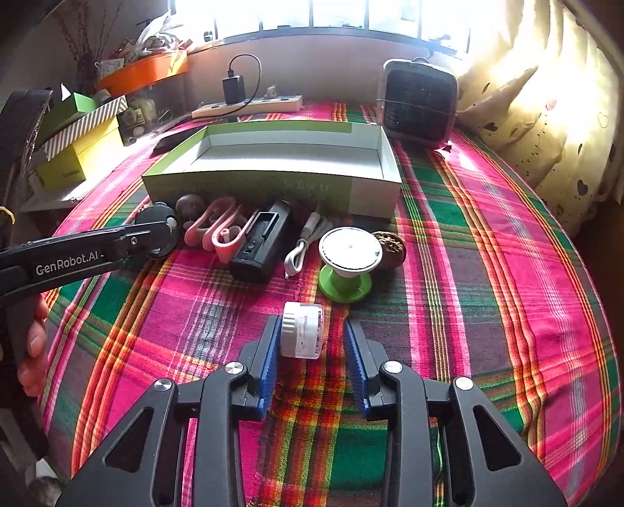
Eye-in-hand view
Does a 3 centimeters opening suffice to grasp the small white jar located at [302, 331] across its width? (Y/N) Y
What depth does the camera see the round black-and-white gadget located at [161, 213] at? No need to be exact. about 17 centimeters
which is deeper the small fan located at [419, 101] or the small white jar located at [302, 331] the small fan
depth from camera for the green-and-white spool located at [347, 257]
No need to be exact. about 12 centimeters
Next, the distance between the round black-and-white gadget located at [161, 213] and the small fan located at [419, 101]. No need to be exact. about 34 centimeters
